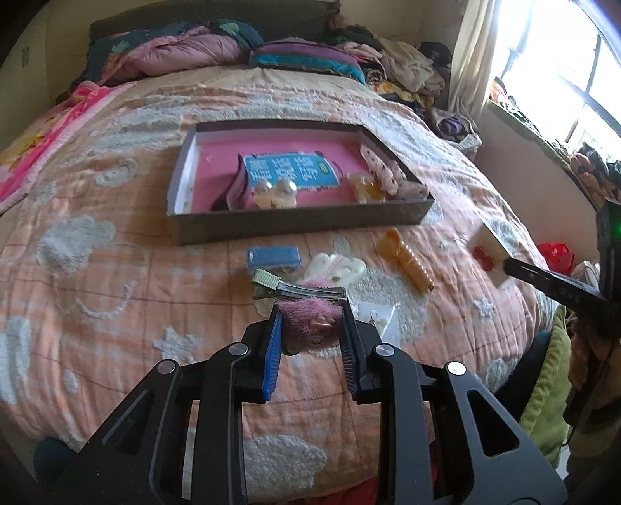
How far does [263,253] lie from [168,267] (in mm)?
93

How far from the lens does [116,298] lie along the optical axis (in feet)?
0.512

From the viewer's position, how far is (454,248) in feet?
0.913

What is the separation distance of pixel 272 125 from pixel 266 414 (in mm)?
392

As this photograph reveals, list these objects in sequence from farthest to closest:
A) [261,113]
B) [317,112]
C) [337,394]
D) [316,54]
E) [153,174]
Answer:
1. [316,54]
2. [317,112]
3. [261,113]
4. [153,174]
5. [337,394]

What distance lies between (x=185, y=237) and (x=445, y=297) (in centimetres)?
27.4

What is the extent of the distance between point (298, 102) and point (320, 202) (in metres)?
0.434

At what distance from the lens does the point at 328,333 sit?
110 mm

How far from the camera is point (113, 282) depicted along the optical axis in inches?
6.42

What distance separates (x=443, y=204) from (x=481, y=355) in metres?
0.239

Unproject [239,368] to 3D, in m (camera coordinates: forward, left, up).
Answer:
(0.069, 0.023, -0.040)

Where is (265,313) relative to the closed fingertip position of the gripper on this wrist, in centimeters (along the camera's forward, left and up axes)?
(5.5, 3.6, -1.9)

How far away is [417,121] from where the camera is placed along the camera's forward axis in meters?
0.685

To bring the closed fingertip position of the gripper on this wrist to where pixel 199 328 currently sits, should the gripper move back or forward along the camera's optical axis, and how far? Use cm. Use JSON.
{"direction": "forward", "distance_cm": 3.5}

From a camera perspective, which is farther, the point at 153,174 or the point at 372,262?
the point at 153,174

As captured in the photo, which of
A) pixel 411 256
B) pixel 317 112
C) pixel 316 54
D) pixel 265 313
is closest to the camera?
pixel 265 313

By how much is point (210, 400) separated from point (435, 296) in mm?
240

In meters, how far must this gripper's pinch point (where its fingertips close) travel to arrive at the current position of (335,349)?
0.070

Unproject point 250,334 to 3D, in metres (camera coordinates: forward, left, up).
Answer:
(0.089, 0.024, -0.035)

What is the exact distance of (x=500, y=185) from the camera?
1306 mm

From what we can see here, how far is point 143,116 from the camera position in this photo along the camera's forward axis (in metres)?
0.398

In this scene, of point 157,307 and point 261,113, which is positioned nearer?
point 157,307

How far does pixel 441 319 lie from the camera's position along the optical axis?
21.2cm

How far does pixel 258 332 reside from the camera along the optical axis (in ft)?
0.298

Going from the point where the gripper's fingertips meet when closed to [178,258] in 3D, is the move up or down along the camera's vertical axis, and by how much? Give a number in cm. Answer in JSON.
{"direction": "up", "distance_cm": 2.5}

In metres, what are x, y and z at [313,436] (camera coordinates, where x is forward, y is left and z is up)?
(0.135, -0.002, -0.139)

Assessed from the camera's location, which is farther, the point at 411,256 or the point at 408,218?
the point at 408,218
